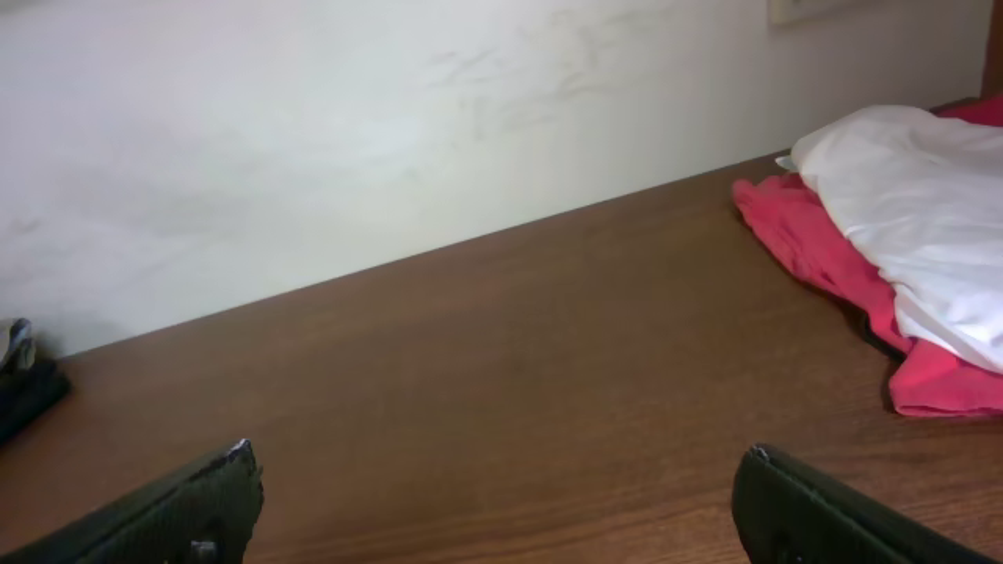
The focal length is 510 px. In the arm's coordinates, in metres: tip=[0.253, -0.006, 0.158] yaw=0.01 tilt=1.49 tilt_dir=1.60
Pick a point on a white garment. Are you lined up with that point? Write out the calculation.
White garment: pixel (925, 204)
Going straight down, the gripper lands: below the image
Gap right in the image ≈ 0.293 m
Gap up in the image ≈ 0.295 m
Image right, in the arm's axes = (cos(yaw), sin(yaw)) = (cos(0.01), sin(0.01)) = (1.000, 0.010)
Image up, in the arm's axes = (-sin(yaw), cos(yaw)) = (-0.010, 1.000)
Move = gap right × image right + gap up × image up = 0.293 × (1.000, 0.010) + 0.295 × (-0.010, 1.000) = (0.290, 0.298) m
Target = tip + move = (0.253, -0.006) + (0.290, 0.298) = (0.543, 0.292) m
Distance to move = √(0.290² + 0.298²) = 0.416 m
Lined up (within 0.02 m)? 0.416 ≥ 0.02, so no
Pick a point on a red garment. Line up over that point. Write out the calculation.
Red garment: pixel (815, 235)
Going straight down, the gripper lands: below the image
Gap right in the image ≈ 0.227 m
Gap up in the image ≈ 0.321 m
Image right, in the arm's axes = (cos(yaw), sin(yaw)) = (cos(0.01), sin(0.01)) = (1.000, 0.010)
Image up, in the arm's axes = (-sin(yaw), cos(yaw)) = (-0.010, 1.000)
Move = gap right × image right + gap up × image up = 0.227 × (1.000, 0.010) + 0.321 × (-0.010, 1.000) = (0.224, 0.323) m
Target = tip + move = (0.253, -0.006) + (0.224, 0.323) = (0.477, 0.317) m
Distance to move = √(0.224² + 0.323²) = 0.393 m
Already lined up (within 0.02 m)? 0.393 ≥ 0.02, so no
